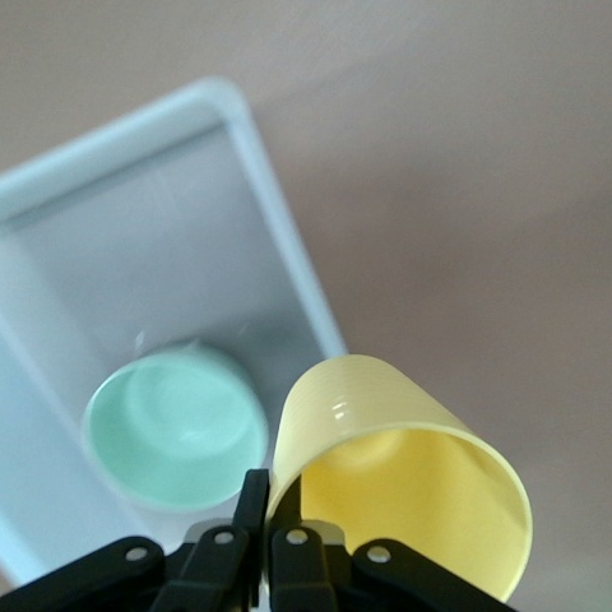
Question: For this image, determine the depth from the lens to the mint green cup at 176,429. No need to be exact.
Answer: roughly 38 centimeters

